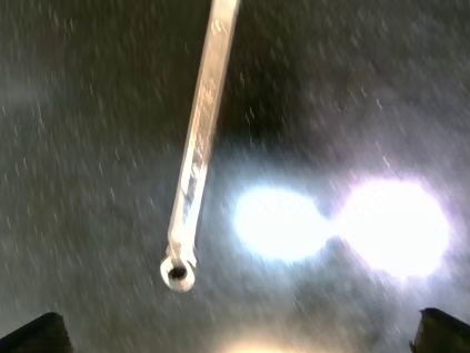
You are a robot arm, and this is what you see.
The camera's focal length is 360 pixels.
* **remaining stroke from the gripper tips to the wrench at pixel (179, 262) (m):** 0.094
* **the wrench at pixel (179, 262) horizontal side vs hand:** left
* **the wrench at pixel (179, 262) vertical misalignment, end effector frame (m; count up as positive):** -0.046
